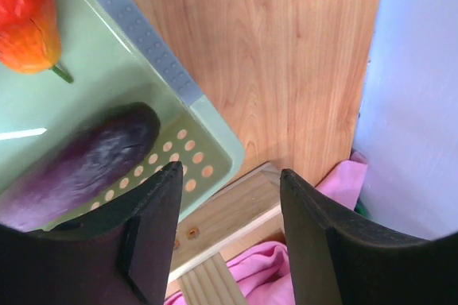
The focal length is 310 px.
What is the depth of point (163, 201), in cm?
11.0
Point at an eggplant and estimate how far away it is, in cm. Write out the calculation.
Pixel: (102, 152)
Opposite edges: (57, 151), (92, 198)
Apparent size = sqrt((92 - 57)^2 + (198 - 151)^2) = 59 px
True size: about 4.2 cm
Depth = focal length * true size / apparent size = 310 * 4.2 / 59 = 22.1 cm
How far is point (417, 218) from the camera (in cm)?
36.2
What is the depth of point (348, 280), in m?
0.061
